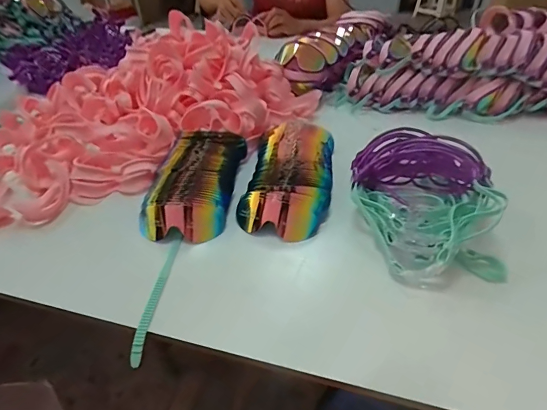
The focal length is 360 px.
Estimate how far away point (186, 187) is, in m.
0.581
